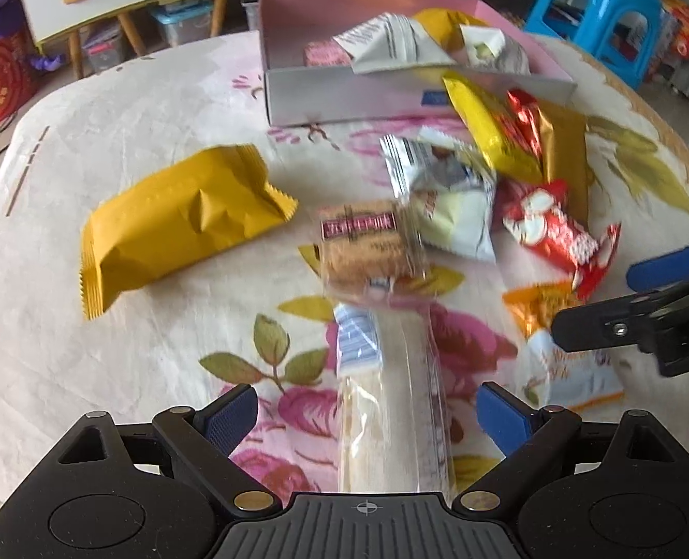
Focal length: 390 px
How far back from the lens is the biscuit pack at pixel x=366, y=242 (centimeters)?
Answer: Close to 18.2 centimeters.
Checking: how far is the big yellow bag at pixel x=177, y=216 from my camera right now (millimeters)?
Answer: Maybe 168 millimeters.
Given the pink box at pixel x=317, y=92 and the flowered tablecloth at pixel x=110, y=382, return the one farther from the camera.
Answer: the pink box
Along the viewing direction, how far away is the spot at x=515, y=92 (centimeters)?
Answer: I'd say 24.0 centimeters.
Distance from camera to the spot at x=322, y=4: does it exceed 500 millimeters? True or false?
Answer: False.
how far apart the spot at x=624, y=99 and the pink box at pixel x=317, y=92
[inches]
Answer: Somewhere around 16.0 inches.
